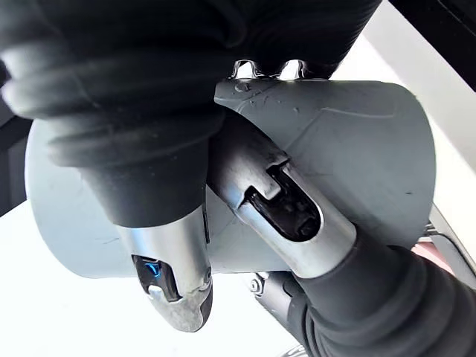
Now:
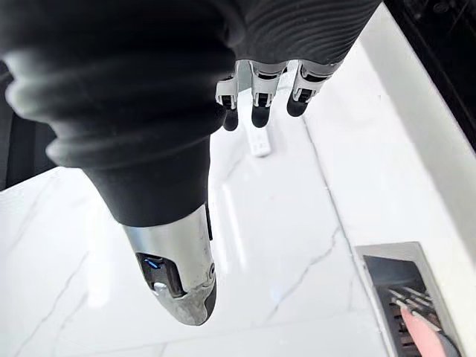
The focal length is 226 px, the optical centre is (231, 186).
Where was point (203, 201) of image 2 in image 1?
on the gripper
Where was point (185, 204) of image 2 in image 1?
on the gripper
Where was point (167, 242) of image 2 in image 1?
on the gripper
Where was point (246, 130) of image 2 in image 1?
hidden
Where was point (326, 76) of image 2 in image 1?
on the gripper
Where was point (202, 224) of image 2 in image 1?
on the gripper
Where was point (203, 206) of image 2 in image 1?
on the gripper
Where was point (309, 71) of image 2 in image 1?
on the gripper
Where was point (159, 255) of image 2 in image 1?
on the gripper
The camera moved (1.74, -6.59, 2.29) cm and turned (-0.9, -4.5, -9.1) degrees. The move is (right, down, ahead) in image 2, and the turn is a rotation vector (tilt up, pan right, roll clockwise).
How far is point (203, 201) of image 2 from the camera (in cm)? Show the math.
In image 1: it moves with the camera, so can't triangulate
Depth ≈ 7.4 cm
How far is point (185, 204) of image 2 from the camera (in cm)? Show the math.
In image 1: it moves with the camera, so can't triangulate
Depth ≈ 6.9 cm
